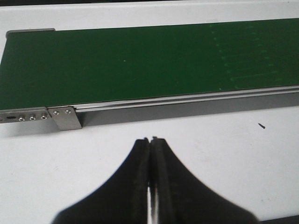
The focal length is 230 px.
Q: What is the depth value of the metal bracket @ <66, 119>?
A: Approx. 34 centimetres
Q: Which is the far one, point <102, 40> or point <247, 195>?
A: Point <102, 40>
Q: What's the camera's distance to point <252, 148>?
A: Approx. 37 centimetres
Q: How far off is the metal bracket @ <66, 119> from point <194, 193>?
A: Approx. 30 centimetres
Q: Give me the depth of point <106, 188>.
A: Approx. 7 centimetres
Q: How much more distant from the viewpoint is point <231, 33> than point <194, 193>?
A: Approx. 33 centimetres
